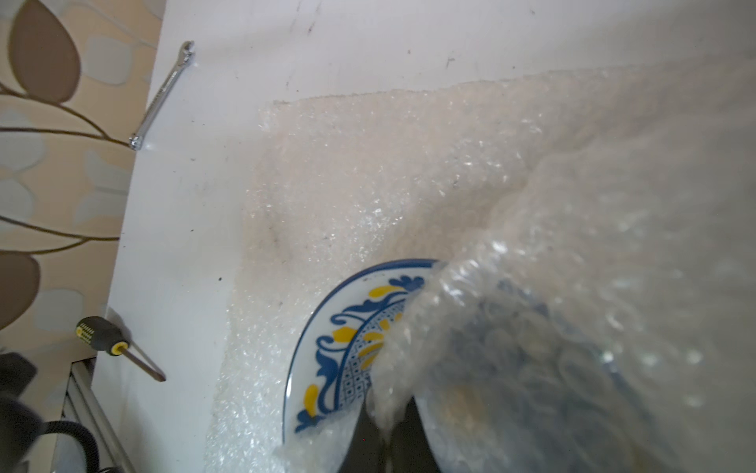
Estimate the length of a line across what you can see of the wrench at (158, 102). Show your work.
True size: about 16.5 cm
Opposite edges: (132, 149), (193, 41)
Size in pixels = sqrt((193 - 132)^2 + (149 - 41)^2) = 124 px
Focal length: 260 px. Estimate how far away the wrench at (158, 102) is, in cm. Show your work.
Distance from the camera = focal length * true size / size in pixels = 260 * 16.5 / 124 = 34.6 cm
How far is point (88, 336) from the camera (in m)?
0.318
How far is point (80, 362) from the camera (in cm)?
41.7
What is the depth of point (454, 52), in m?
0.143
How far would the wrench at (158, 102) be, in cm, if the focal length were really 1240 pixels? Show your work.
Distance from the camera = focal length * true size / size in pixels = 1240 * 16.5 / 124 = 165.0 cm
